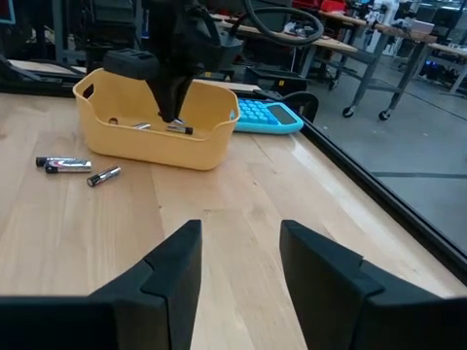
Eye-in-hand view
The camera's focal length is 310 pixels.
the battery near (78,165) from gripper fingertips	0.307 meters
gripper advance to level with the yellow tray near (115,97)	0.396 meters
end effector lateral offset to the yellow tray	0.161 meters left
